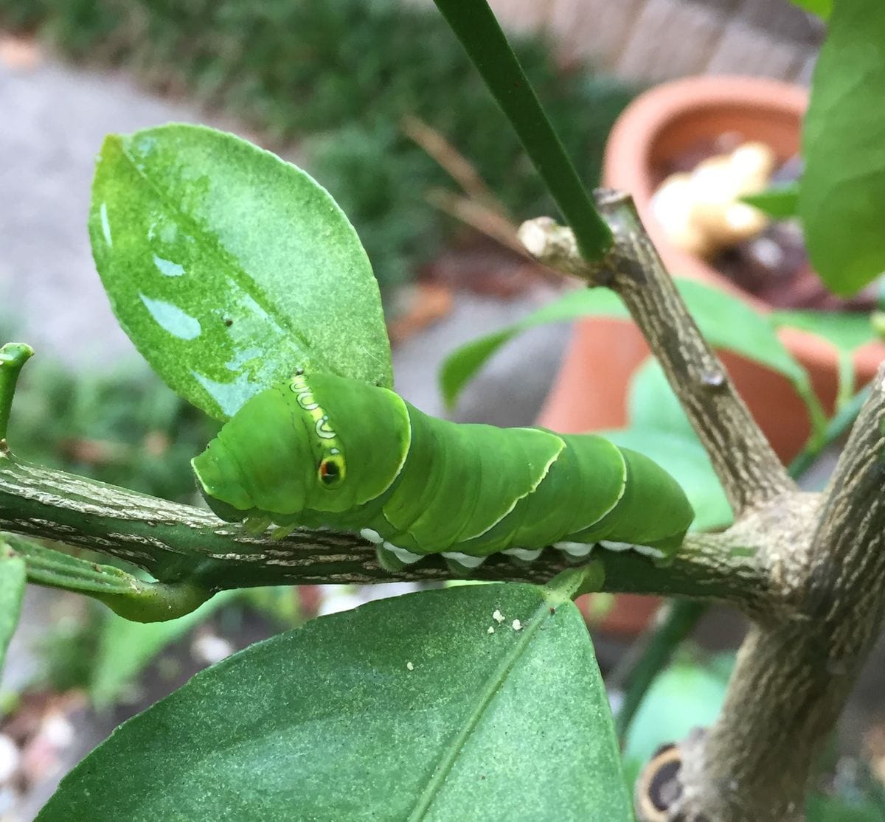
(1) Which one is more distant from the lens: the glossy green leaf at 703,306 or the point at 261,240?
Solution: glossy green leaf at 703,306
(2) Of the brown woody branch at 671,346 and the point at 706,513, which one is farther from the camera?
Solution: point at 706,513
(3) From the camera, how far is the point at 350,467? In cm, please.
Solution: 10.0
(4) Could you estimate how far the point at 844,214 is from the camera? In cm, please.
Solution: 12.6
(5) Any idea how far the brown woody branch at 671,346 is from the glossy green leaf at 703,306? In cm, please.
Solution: 5.7
